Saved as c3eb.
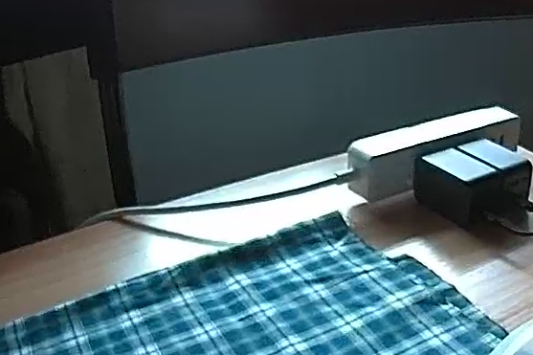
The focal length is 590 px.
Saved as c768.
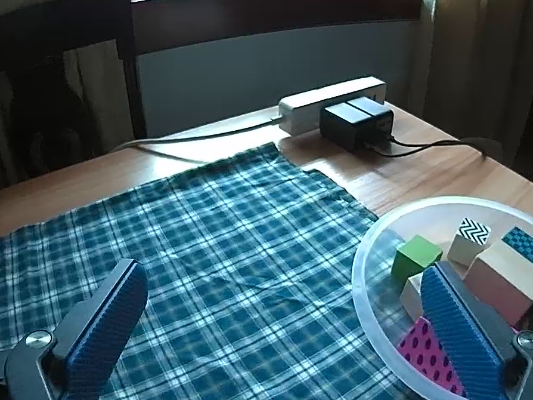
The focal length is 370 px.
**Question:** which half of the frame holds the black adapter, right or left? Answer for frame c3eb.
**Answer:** Right

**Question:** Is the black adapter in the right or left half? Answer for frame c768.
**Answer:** Right

